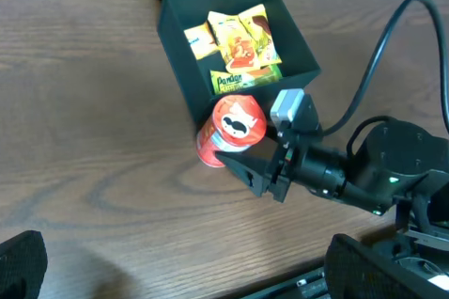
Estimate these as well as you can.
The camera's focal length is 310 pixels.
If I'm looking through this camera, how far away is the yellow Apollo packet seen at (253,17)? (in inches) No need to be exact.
Roughly 21 in.
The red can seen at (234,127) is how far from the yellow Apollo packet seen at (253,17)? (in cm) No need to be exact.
Approximately 26 cm.
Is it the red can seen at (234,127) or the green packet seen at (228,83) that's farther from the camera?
I think the green packet.
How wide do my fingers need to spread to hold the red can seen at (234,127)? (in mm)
Something like 62 mm.
